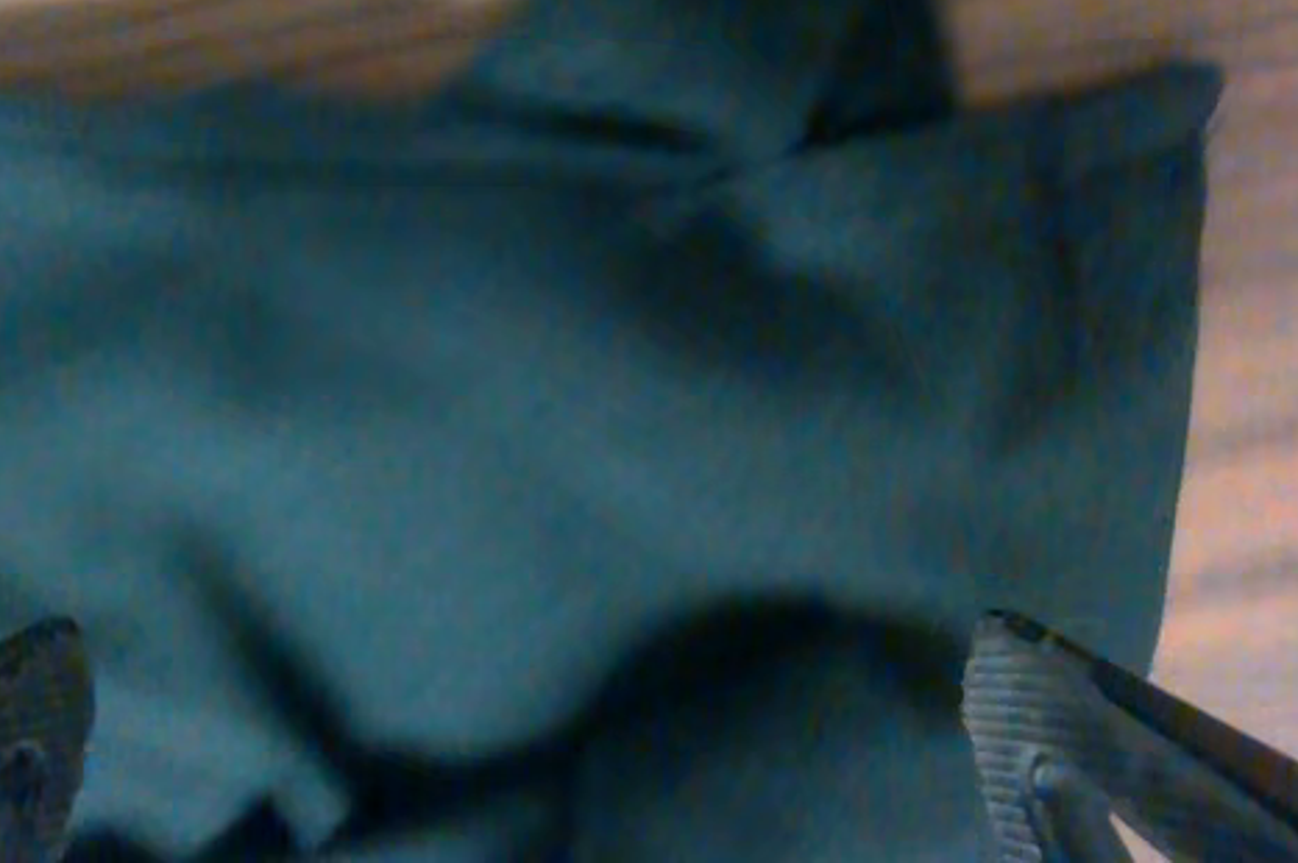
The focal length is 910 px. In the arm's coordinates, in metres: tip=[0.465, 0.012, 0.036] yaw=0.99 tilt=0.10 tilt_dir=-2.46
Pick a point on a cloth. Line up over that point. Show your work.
Cloth: pixel (525, 416)
Going straight down, the gripper lands at: (546, 498)
Error right in the picture ≈ -0.003 m
Error up in the picture ≈ 0.014 m
Picture right, in the arm's axes = (cos(yaw), sin(yaw)) = (cos(0.99), sin(0.99)) = (0.549, 0.836)
Picture up, in the arm's axes = (-sin(yaw), cos(yaw)) = (-0.836, 0.549)
Move = error right × picture right + error up × picture up = -0.003 × (0.549, 0.836) + 0.014 × (-0.836, 0.549) = (-0.013, 0.005) m
Goal = tip + move = (0.465, 0.012) + (-0.013, 0.005) = (0.452, 0.017) m
Distance to move = √((-0.013)² + 0.005²) = 0.014 m
Lined up already (within 0.02 m)? 0.014 < 0.02, so yes
